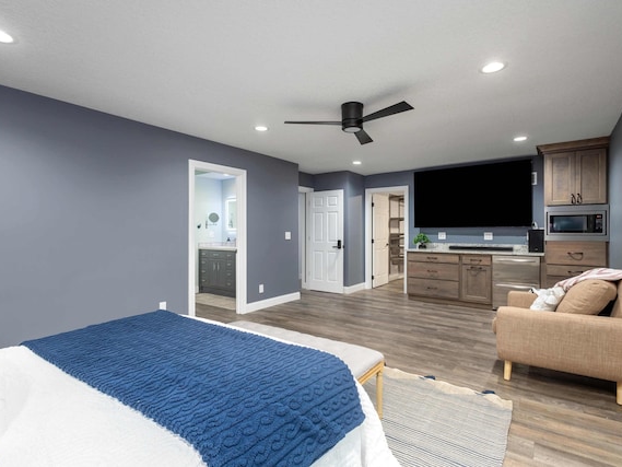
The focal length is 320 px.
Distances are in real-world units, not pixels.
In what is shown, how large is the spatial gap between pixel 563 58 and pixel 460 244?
4013 millimetres

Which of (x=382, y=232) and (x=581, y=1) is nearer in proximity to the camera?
(x=581, y=1)

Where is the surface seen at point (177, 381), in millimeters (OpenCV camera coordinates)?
(-499, 554, 1228)

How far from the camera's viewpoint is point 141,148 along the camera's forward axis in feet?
11.9

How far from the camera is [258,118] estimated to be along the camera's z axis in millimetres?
3441

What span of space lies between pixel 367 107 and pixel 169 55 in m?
1.74

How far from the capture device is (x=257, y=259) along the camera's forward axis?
5.04 metres

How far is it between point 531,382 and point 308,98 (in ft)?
10.0

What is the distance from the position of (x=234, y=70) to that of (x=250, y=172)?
8.25 feet

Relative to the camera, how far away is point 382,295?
614 centimetres

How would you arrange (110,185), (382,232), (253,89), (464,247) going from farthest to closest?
1. (382,232)
2. (464,247)
3. (110,185)
4. (253,89)

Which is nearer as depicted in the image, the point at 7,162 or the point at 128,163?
the point at 7,162

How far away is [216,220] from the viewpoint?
7.31 m

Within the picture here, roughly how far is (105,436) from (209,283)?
5569mm

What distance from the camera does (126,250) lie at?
348 centimetres

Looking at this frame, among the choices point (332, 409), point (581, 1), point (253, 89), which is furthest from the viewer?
point (253, 89)

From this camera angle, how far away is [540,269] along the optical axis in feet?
15.3

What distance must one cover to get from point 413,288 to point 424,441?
13.2 feet

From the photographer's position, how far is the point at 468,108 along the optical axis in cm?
314

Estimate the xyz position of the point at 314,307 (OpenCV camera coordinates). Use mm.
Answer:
(59, 1202, 5231)

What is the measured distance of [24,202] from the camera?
2843mm

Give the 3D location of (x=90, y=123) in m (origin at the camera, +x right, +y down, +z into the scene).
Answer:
(-2.16, -1.08, 3.23)
